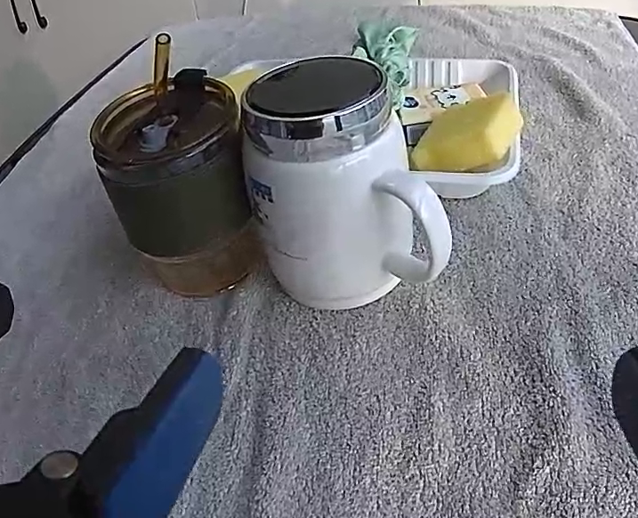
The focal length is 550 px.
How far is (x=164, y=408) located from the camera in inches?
3.81

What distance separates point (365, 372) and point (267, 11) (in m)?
0.73

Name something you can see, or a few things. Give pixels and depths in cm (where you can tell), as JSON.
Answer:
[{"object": "grey towel", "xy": [458, 478], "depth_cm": 22.1}, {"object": "small printed box", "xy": [445, 101]}]

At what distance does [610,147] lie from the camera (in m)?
0.38

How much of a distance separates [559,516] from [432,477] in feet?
0.19

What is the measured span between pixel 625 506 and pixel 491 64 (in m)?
0.39

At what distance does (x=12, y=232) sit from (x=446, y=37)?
507 millimetres

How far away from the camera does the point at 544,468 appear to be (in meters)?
0.21

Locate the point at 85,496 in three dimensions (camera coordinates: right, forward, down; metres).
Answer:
(-0.038, 0.076, 0.038)

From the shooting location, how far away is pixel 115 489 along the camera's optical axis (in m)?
0.08

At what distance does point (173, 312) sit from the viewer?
32.6 centimetres

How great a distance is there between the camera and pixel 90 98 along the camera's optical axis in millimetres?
614

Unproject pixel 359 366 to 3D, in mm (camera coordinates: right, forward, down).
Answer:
(20, 278, 55)

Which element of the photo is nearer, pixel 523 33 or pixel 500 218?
pixel 500 218

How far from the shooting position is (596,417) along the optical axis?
0.22 m

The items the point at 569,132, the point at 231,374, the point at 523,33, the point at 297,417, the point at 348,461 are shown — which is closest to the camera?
the point at 348,461

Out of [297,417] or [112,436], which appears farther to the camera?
[297,417]

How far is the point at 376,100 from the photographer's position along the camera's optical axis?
0.24m
